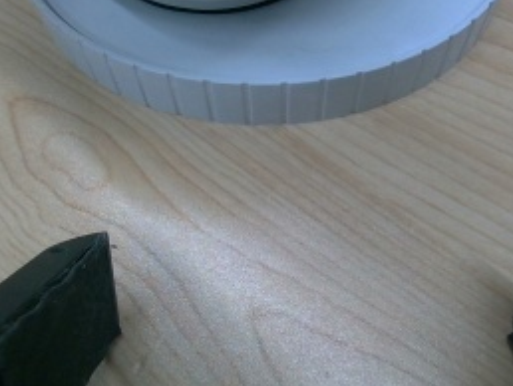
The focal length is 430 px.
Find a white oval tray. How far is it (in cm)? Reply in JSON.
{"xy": [305, 58], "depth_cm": 11.8}
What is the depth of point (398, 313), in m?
0.098
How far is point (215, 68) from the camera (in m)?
0.116
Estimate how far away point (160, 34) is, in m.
0.124
